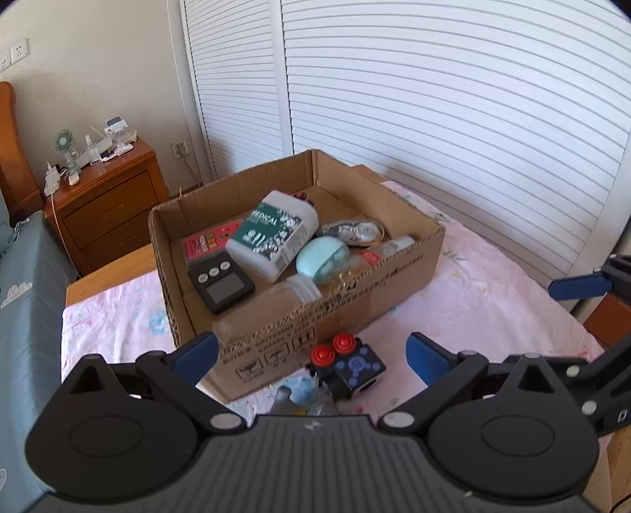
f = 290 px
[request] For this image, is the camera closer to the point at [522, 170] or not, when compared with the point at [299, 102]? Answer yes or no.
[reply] Yes.
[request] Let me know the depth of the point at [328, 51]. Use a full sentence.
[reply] In this image, the depth of the point at [328, 51] is roughly 0.514 m.
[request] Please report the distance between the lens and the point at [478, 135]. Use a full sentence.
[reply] The distance between the lens and the point at [478, 135] is 0.396 m.
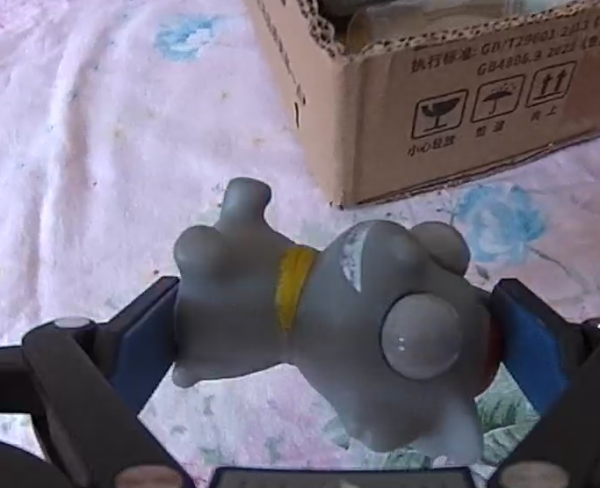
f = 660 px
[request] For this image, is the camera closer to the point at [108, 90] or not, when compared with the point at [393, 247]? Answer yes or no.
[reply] No.
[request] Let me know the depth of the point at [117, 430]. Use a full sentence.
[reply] In this image, the depth of the point at [117, 430] is roughly 0.074 m.
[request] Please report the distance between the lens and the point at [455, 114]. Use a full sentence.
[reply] The distance between the lens and the point at [455, 114] is 0.221 m.
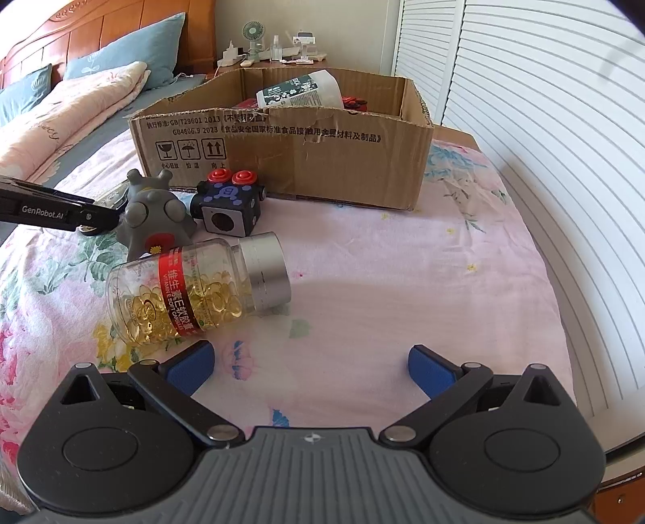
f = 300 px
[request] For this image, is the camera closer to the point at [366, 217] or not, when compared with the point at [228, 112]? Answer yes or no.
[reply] No.
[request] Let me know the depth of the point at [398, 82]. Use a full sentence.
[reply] In this image, the depth of the point at [398, 82] is roughly 0.344 m.
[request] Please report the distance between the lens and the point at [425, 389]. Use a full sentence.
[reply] The distance between the lens and the point at [425, 389] is 0.115 m.
